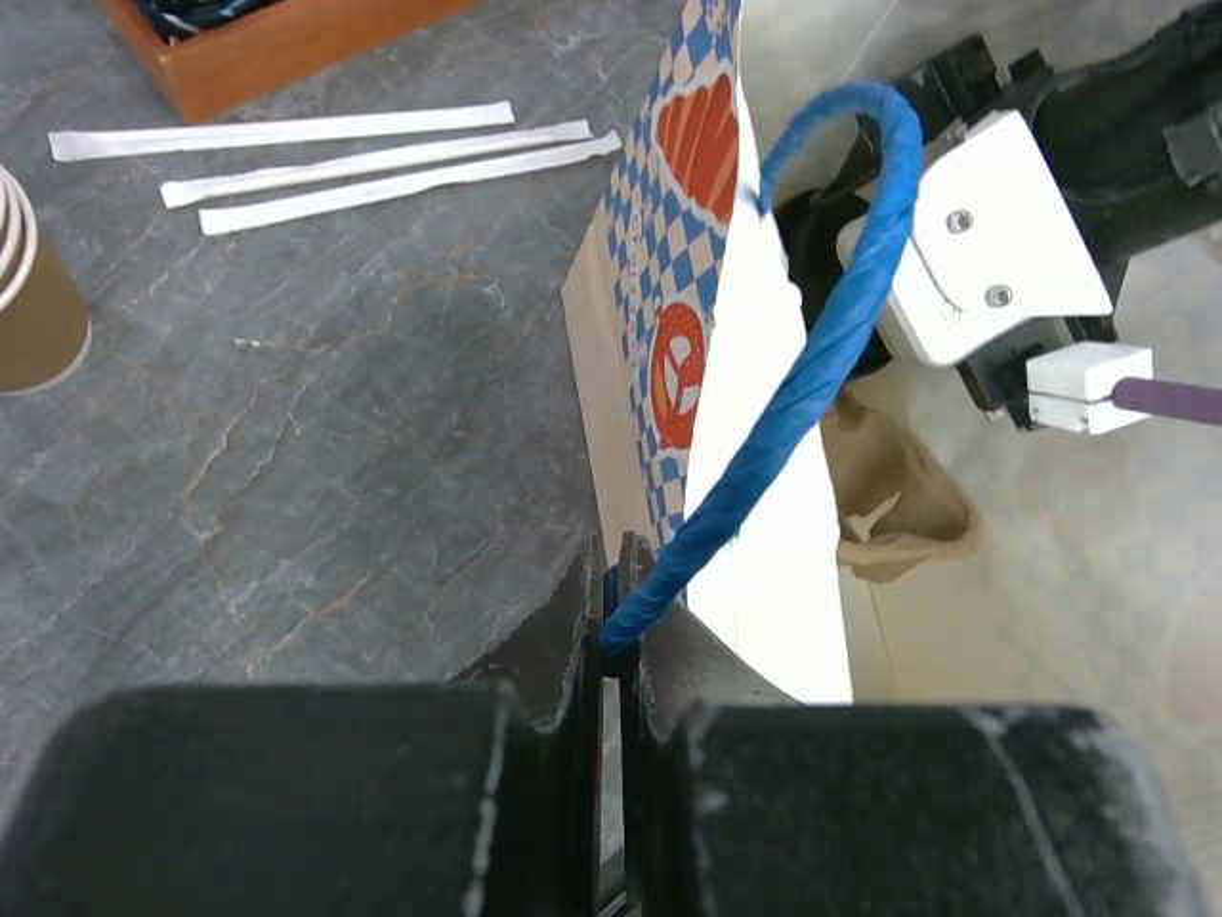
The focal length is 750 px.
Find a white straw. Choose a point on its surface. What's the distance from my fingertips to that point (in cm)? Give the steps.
Where the fingertips would meet: at (613, 554), depth ≈ 14.9 cm
White straw: at (69, 144), depth ≈ 38.0 cm
Ahead = object depth - fingertip depth = 38.0 - 14.9 = 23.1 cm
Right of the fingertips ≈ -28.2 cm
Down from the fingertips ≈ -18.1 cm
Distance = sqrt(ahead^2 + right^2 + down^2) = sqrt(23.1^2 + (-28.2)^2 + (-18.1)^2) = 40.7 cm
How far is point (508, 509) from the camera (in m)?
0.396
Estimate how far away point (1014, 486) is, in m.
0.343
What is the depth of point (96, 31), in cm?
39.9
